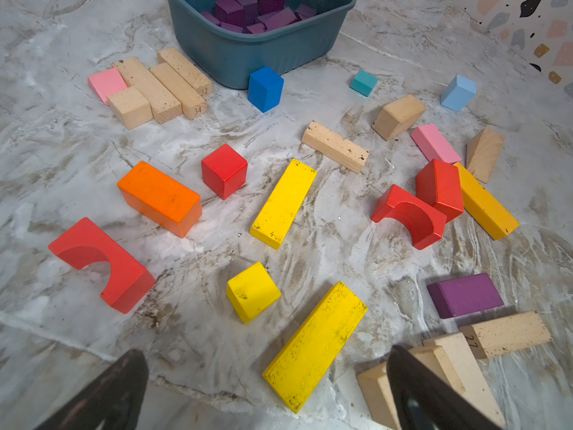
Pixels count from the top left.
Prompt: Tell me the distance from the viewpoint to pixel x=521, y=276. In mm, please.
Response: Roughly 264 millimeters.

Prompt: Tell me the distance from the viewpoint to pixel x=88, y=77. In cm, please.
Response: Roughly 25.0 centimeters.

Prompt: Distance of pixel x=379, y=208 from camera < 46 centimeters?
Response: Yes.

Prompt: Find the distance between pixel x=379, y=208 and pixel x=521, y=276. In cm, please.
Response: Roughly 16.2 centimeters.

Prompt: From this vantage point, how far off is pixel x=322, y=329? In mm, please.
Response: Roughly 174 millimeters.

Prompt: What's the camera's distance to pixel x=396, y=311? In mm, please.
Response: Roughly 212 millimeters.

